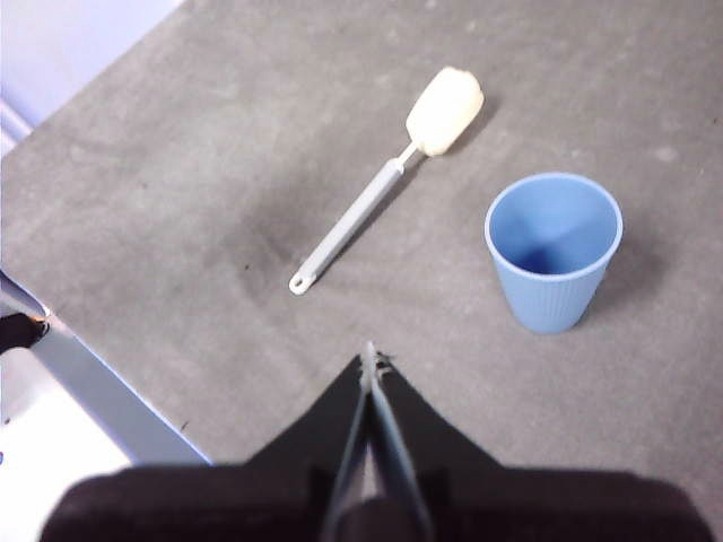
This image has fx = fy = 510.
1. what depth is the ribbed light blue cup at (554, 225) at
Roughly 37.8 cm from the viewpoint.
2. Can I get the width of the ribbed light blue cup at (554, 225)?
About 8.1 cm across.
